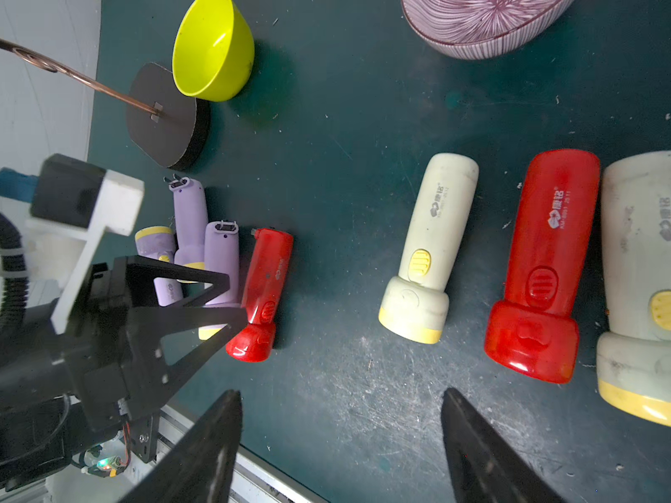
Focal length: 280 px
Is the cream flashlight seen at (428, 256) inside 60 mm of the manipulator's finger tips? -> no
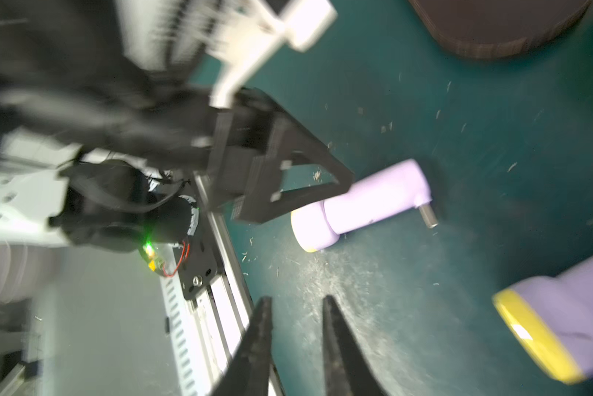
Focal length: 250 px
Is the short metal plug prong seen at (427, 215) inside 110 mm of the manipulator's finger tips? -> no
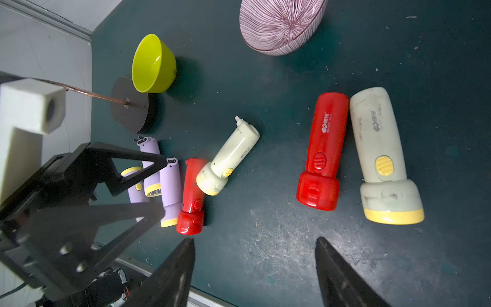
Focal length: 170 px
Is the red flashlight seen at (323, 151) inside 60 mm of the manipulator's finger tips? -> no
